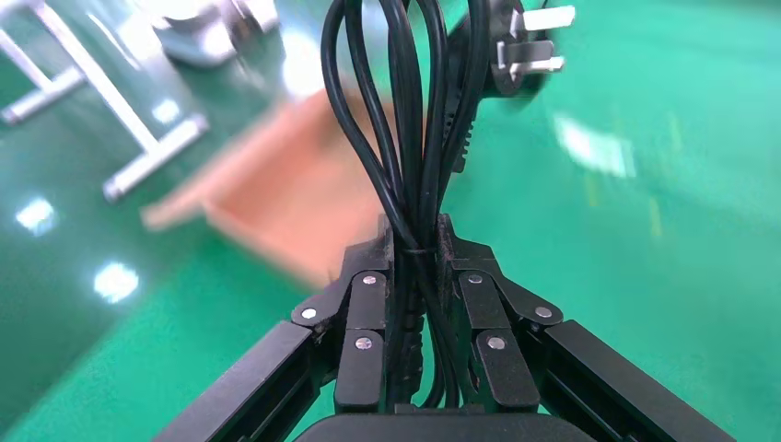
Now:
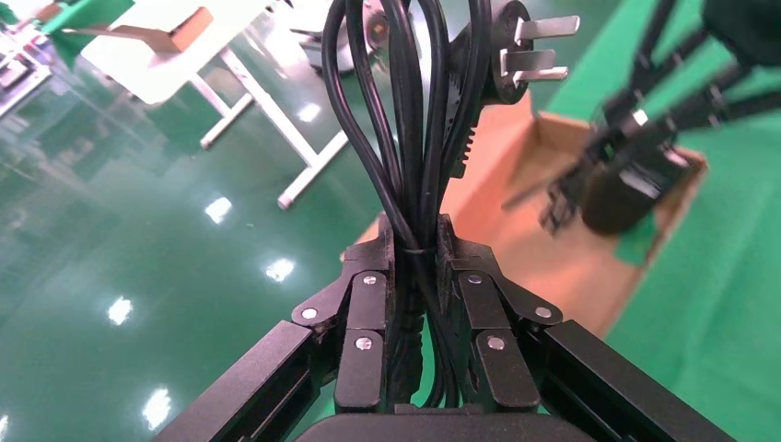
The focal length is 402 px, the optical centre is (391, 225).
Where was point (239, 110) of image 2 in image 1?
[66, 88]
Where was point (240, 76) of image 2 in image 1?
[57, 37]
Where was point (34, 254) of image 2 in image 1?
out of view
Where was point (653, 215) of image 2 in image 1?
hidden
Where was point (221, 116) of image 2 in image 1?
[34, 86]
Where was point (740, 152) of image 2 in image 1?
[502, 127]
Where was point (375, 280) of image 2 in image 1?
on the gripper
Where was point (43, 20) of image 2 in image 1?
out of view
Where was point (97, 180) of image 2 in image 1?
out of view
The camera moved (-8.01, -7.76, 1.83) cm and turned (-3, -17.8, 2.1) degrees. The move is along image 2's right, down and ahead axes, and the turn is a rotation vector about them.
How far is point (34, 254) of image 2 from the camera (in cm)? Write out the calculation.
Match in image 1: out of view, so can't triangulate
Estimated depth ≈ 210.7 cm
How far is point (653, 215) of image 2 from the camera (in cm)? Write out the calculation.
Match in image 1: hidden, so can't triangulate
Estimated depth ≈ 39.2 cm
